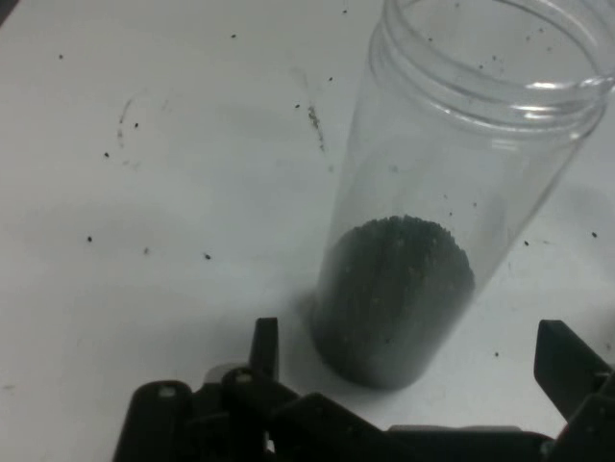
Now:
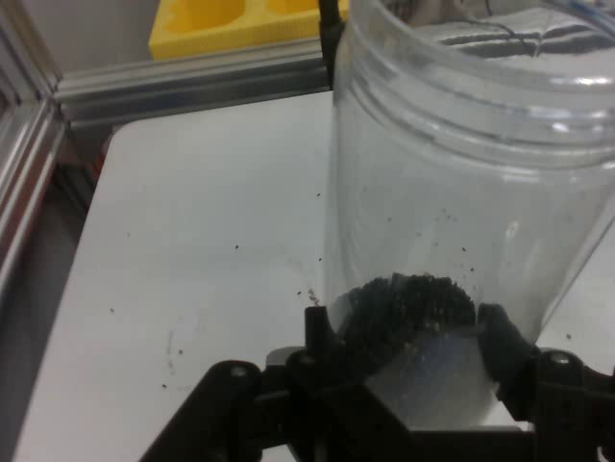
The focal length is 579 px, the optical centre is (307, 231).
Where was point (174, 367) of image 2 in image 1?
[124, 139]
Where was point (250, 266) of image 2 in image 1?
[245, 61]
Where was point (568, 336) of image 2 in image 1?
[595, 235]
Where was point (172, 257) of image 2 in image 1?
[151, 24]
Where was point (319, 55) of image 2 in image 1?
out of view
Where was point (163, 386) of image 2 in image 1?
[106, 155]
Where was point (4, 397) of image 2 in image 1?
out of view
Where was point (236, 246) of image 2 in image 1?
[234, 36]
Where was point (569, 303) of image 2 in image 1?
[604, 203]
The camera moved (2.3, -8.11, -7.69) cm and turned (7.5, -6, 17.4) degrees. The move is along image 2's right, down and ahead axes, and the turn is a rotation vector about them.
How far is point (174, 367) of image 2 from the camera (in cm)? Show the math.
Match in image 1: (124, 139)
Lens distortion: small
With the camera's turn undone = (124, 139) rotated by (-7.5, 6, -17.4) degrees = (182, 264)
Shift in y = 264 - 367 = -103 px
Pixels from centre = 264 - 231 = 33 px
Depth = (focal length * move down - pixels from centre * move ahead) / shift = (579 * (-8.11) - 33 * (-7.69)) / (-103) = (-4695.69 - (-253.77)) / (-103) = -4441.92 / (-103) = 43.1 cm
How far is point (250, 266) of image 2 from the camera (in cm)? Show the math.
Match in image 1: (245, 61)
Lens distortion: small
With the camera's turn undone = (245, 61) rotated by (-7.5, 6, -17.4) degrees = (271, 157)
Shift in y = 157 - 266 = -109 px
Pixels from centre = 157 - 231 = -74 px
Depth = (focal length * move down - pixels from centre * move ahead) / shift = (579 * (-8.11) - (-74) * (-7.69)) / (-109) = (-4695.69 - 569.06) / (-109) = -5264.75 / (-109) = 48.3 cm
